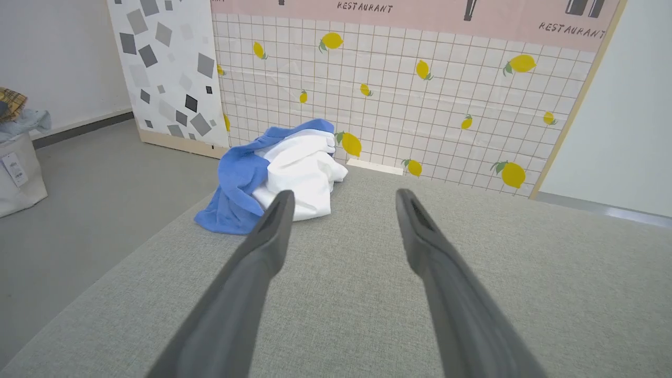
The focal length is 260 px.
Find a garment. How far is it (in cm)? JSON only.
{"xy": [304, 171], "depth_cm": 32.8}
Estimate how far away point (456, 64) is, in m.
0.78
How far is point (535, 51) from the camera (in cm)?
71.1
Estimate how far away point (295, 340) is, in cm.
21.2
